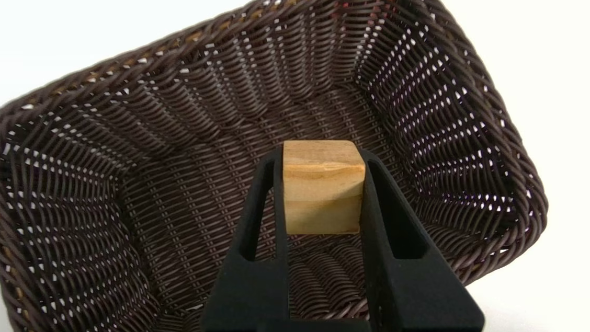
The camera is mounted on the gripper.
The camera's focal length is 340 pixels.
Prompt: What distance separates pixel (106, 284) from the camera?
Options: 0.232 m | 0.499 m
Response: 0.232 m

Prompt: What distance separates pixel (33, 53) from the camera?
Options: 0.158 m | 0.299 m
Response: 0.299 m

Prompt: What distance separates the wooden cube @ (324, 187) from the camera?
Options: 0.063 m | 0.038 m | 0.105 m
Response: 0.105 m

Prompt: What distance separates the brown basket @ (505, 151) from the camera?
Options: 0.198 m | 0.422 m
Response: 0.198 m

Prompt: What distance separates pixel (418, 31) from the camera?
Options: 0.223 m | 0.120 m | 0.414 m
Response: 0.223 m

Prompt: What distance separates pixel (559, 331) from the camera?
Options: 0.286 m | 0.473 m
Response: 0.286 m

